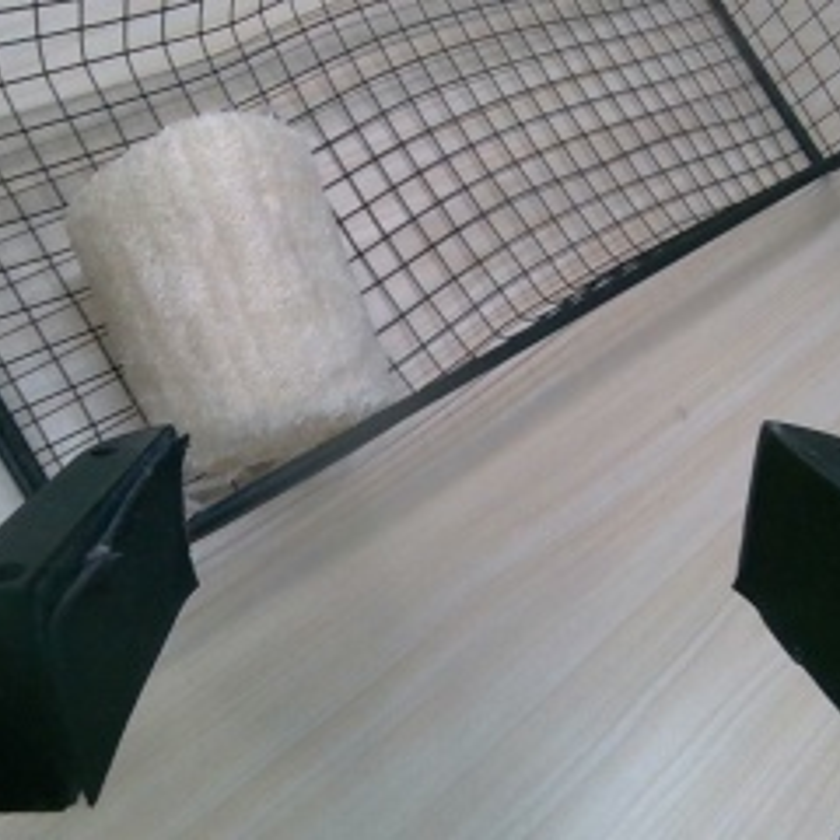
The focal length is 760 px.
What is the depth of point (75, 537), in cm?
7.1
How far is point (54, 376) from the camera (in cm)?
21.2
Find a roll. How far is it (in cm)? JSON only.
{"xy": [229, 306], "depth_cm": 17.3}
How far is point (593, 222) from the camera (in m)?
0.30
